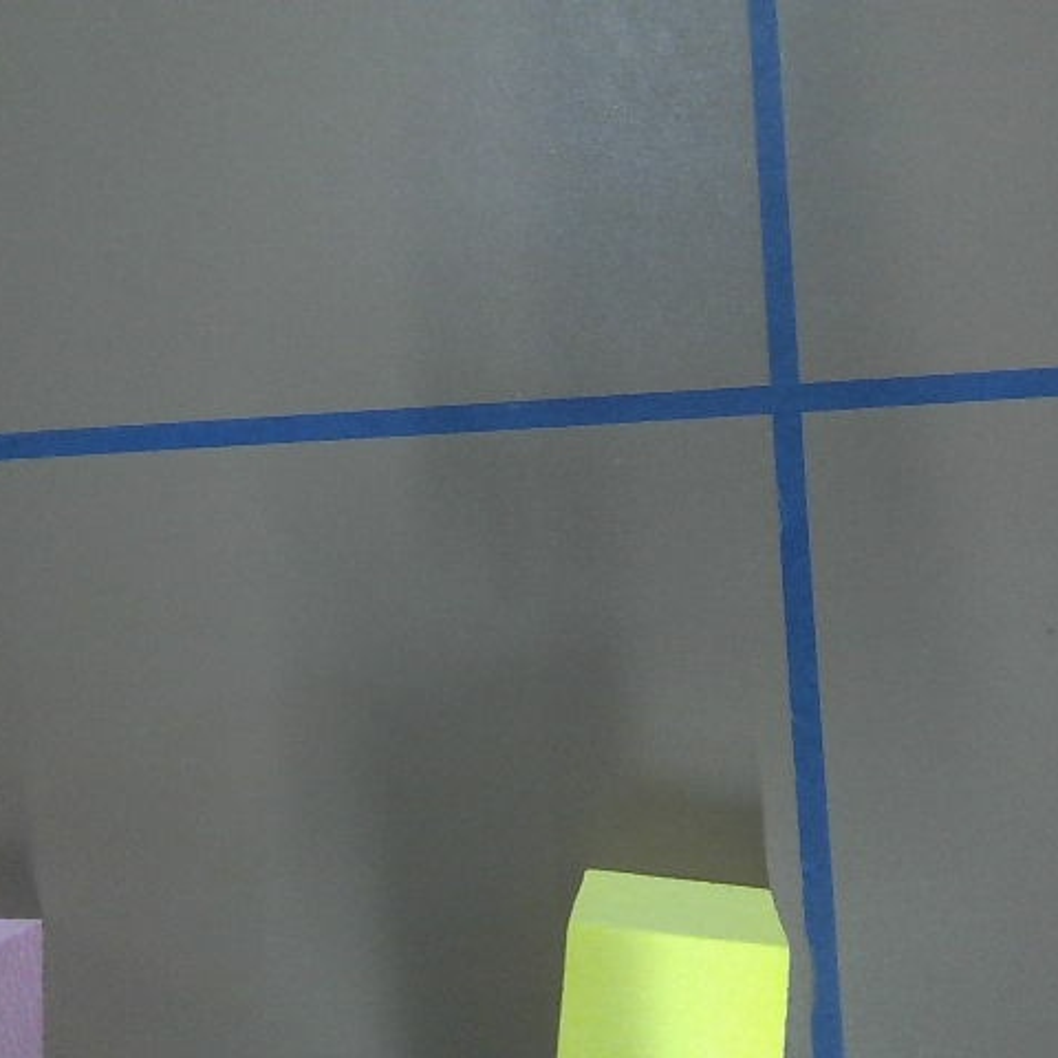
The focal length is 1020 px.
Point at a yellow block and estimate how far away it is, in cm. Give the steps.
Position in the image: (675, 964)
Edge pixels: (566, 963), (788, 978)
Size in the image = √((788 − 566)² + (978 − 963)²) = 223 px
Physical size ≈ 6.1 cm
Distance = focal length × physical size ÷ size in the image = 1020 × 6.1 ÷ 223 = 27.9 cm
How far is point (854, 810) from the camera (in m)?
0.34
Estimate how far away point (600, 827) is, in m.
0.35
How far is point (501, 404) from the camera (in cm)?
36.0
